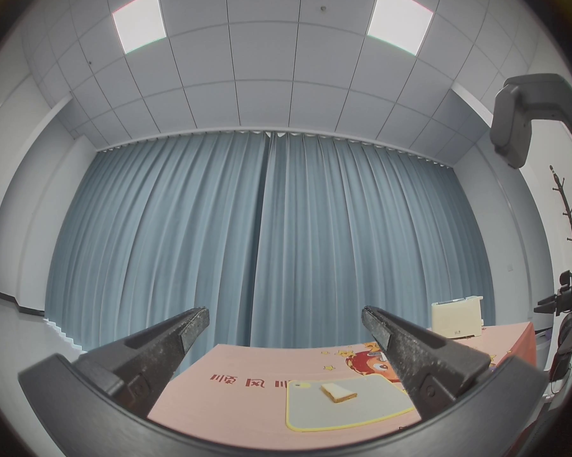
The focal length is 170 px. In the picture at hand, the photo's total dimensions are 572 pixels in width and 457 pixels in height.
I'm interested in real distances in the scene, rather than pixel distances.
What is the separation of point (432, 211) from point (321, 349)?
2054 millimetres

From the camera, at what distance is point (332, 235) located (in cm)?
140.1

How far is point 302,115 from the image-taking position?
173.7 cm

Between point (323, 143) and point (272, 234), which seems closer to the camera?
point (272, 234)

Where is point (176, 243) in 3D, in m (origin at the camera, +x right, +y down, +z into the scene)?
(-0.946, 0.126, 1.273)

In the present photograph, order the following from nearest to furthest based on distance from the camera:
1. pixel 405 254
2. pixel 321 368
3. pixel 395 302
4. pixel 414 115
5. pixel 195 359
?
pixel 321 368, pixel 195 359, pixel 395 302, pixel 405 254, pixel 414 115

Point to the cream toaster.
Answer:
(458, 316)

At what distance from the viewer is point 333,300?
119.1 centimetres

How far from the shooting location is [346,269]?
1.295 m

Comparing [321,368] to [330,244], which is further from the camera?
[330,244]

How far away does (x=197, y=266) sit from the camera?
3.943 feet

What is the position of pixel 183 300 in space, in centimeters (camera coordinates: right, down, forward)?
(-81.1, 57.1, 112.3)

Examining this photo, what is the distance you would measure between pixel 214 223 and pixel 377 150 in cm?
221.4

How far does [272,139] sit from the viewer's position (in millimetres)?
1847

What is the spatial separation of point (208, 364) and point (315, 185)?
1587 millimetres

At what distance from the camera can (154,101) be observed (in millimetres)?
1333

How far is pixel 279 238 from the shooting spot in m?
1.356

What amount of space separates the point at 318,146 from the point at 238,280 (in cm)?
170.9
